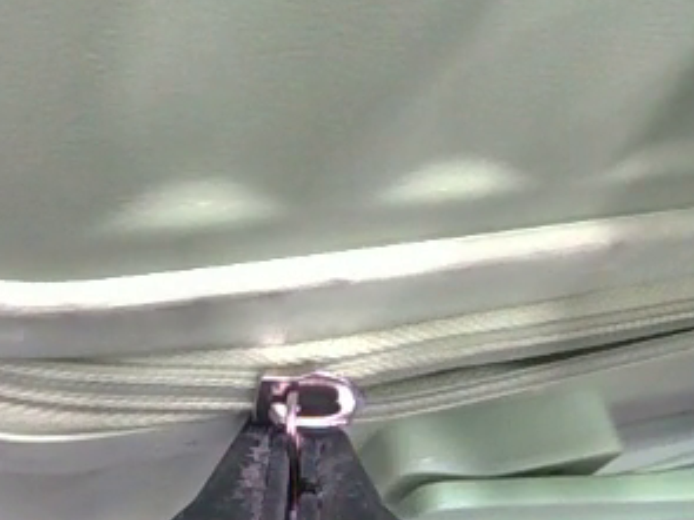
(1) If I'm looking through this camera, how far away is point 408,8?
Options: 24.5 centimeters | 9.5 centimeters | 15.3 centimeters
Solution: 9.5 centimeters
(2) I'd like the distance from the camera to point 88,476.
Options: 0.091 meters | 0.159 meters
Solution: 0.159 meters
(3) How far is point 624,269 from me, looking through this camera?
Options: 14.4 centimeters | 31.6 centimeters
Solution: 14.4 centimeters
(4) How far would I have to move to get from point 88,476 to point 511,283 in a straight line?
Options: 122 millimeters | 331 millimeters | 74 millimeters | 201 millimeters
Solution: 74 millimeters
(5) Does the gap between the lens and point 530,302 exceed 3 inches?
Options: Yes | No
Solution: Yes
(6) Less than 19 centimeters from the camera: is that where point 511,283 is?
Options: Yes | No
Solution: Yes
